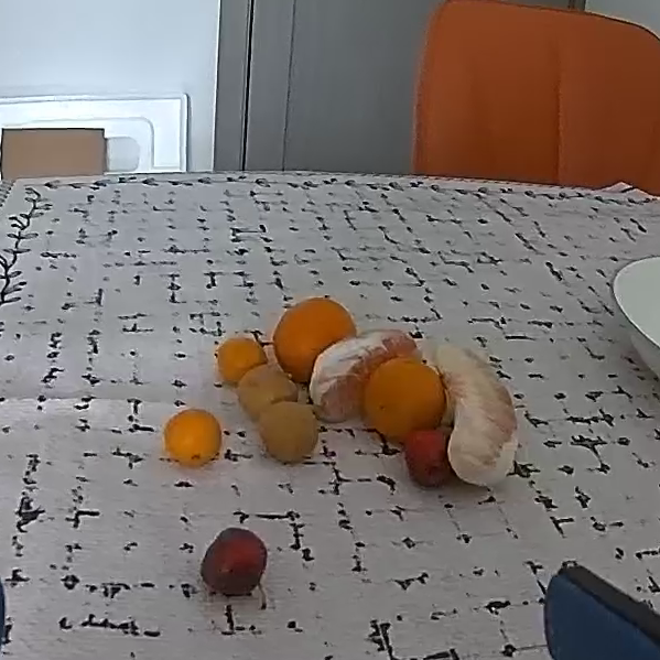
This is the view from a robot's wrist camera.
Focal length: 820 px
If someone viewed this photo upside down, would the red fruit at [235, 560] look lower than the small orange at [407, 396] to them? Answer: No
Which way, left or right in the image, would the small orange at [407, 396] be shoved if the red fruit at [235, 560] were pushed straight into it? Answer: Right
If a robot mixed up left and right and fetched what it thought was the left one of the small orange at [407, 396] and the red fruit at [235, 560] in this image, which would it bring, the red fruit at [235, 560] or the small orange at [407, 396]? Answer: The small orange
Would a line sliding down from the top of the photo reach the small orange at [407, 396] before the red fruit at [235, 560]? Answer: Yes
